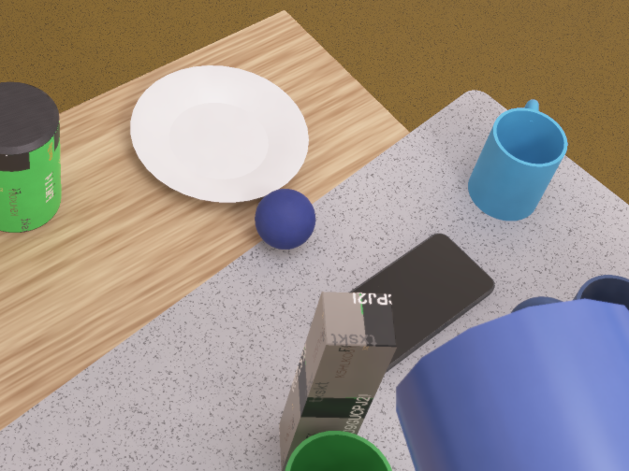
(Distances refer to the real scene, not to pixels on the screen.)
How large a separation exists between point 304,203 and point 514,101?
1138 mm

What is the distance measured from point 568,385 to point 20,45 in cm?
163.0

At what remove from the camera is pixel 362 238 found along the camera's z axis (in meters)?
0.985

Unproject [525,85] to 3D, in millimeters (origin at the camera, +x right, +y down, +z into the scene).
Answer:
(376, -268, 2023)

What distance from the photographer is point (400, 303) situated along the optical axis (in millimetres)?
943

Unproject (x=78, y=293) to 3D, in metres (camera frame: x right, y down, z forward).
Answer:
(-0.190, 0.047, 0.906)

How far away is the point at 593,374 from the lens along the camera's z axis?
40.9 centimetres

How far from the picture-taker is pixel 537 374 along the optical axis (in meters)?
0.409

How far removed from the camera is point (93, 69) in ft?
6.154

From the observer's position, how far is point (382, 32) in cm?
204.2

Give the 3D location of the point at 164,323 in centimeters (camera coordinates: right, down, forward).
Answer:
(-12.0, 7.1, 90.3)

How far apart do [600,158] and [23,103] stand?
1.296m

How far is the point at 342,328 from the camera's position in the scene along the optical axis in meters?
0.700

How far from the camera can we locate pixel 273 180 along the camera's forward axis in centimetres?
98.8

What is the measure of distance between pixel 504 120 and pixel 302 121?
0.592 ft

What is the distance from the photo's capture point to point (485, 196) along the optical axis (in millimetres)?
1012
